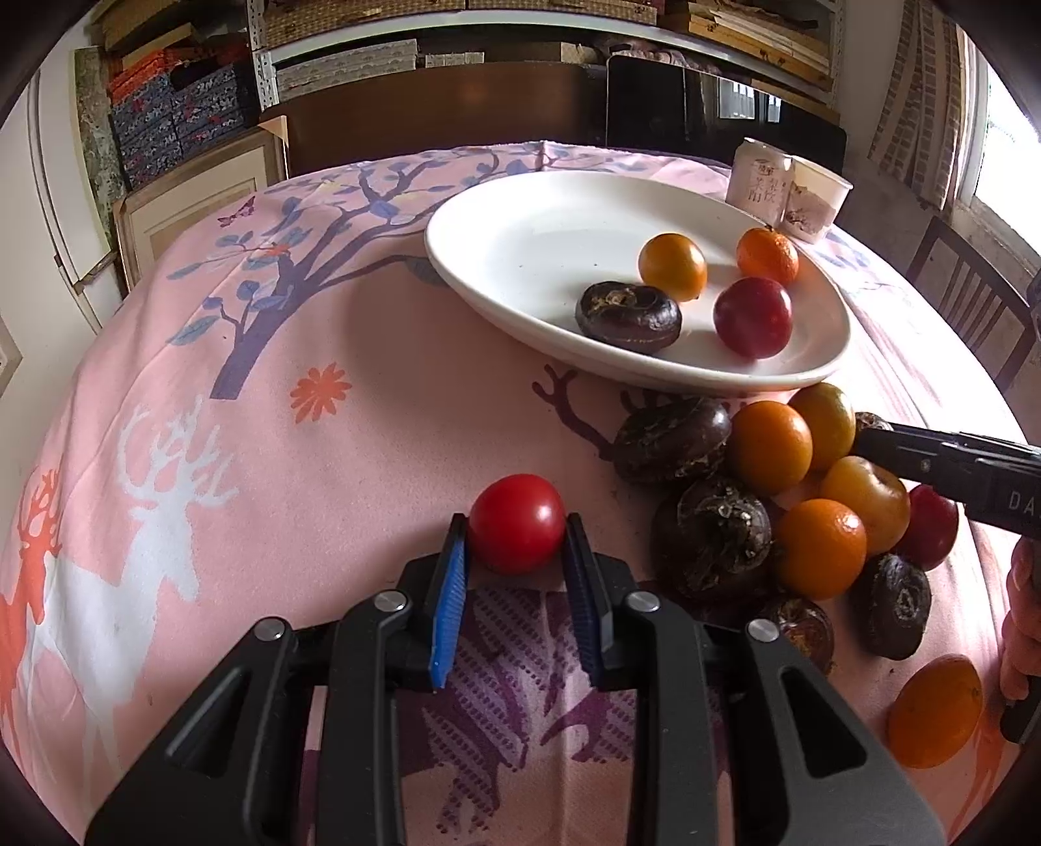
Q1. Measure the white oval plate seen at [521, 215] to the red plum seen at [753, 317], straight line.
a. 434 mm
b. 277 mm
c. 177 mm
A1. c

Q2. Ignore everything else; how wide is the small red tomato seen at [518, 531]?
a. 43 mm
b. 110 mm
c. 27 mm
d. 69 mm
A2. c

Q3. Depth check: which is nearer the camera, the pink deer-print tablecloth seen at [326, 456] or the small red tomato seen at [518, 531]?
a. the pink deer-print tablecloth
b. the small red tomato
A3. b

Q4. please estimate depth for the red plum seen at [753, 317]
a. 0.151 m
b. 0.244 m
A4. a

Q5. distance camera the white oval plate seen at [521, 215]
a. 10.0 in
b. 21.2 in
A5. a

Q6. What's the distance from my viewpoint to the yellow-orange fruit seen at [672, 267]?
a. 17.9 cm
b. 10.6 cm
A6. a

